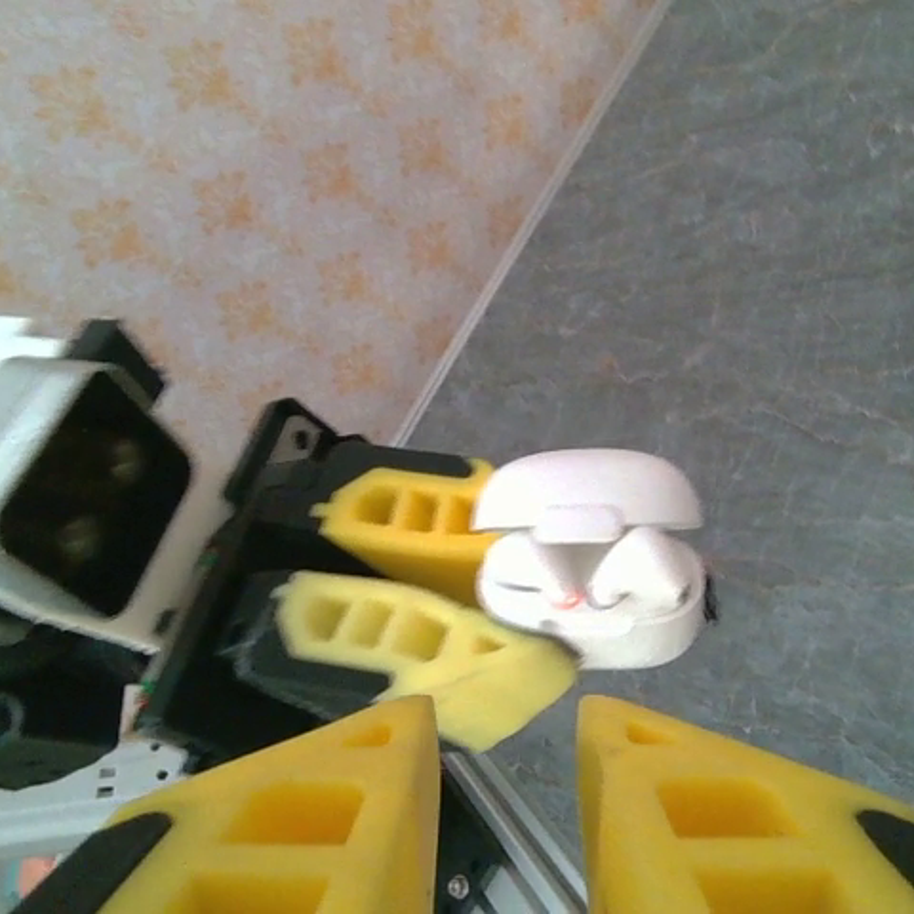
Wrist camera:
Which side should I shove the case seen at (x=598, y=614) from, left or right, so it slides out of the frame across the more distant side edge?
right
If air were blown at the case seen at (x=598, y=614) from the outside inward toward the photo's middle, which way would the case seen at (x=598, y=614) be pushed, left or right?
left
